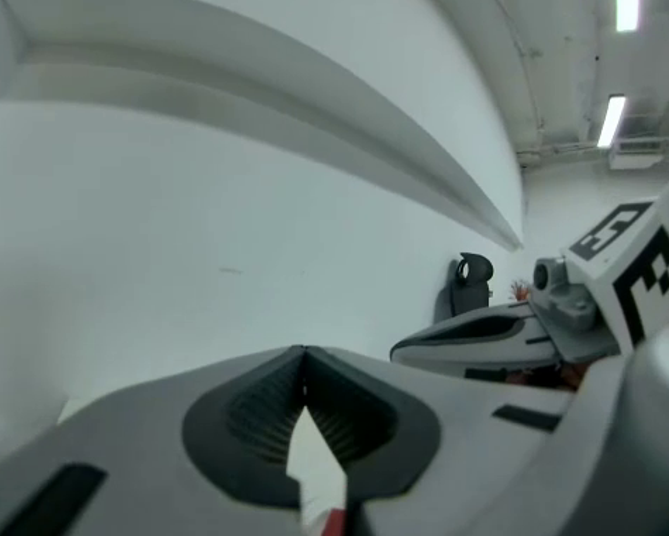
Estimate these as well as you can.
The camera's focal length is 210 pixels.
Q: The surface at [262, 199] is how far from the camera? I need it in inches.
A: 16.2 in.
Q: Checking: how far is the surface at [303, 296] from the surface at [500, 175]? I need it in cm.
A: 177.4 cm.
